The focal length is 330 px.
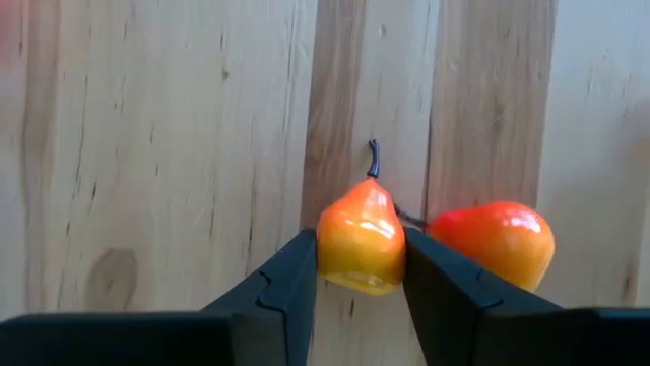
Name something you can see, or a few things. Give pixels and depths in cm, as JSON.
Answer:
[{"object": "pear", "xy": [362, 241], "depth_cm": 9.1}]

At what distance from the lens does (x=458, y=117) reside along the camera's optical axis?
120 millimetres

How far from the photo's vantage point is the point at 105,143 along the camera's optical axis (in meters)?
0.115

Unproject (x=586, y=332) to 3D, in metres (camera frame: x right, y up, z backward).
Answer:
(0.029, -0.017, -0.037)

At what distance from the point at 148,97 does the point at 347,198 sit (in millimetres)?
79

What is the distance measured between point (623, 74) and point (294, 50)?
12.3 cm

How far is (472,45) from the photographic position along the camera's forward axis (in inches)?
4.72

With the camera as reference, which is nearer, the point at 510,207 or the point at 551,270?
the point at 510,207

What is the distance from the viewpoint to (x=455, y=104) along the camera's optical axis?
0.120m

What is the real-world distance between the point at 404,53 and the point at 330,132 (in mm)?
39

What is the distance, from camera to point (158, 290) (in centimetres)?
11.7

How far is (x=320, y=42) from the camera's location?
0.117m

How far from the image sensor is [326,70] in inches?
4.63

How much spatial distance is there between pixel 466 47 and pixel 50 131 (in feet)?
0.497

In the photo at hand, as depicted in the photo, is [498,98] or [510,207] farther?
[498,98]

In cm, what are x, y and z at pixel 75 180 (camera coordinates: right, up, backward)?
(-9.0, 0.1, -11.5)

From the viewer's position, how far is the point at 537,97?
121mm
